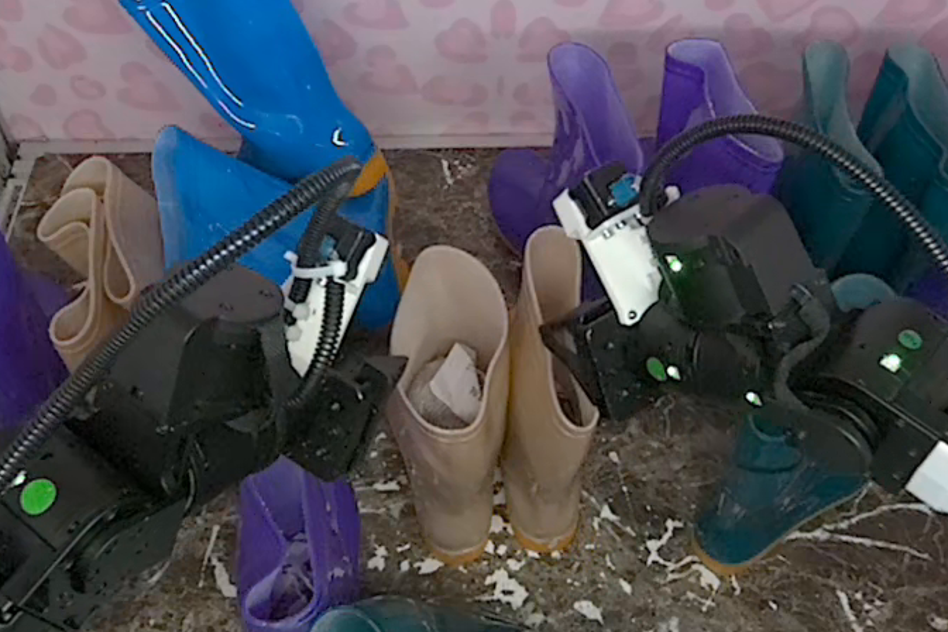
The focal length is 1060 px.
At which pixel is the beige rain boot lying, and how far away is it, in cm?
(449, 360), 81.1 cm
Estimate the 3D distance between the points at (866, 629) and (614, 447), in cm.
25.6
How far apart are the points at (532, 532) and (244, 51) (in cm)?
51.1
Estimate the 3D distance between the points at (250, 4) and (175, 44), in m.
0.089
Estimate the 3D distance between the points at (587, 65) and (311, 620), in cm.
53.1
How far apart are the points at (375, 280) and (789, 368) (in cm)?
22.9
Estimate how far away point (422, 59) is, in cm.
118.3
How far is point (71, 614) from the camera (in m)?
0.452
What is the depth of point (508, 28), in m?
1.155
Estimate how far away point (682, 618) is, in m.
0.881
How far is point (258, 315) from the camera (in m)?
0.487
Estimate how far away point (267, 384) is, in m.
0.496
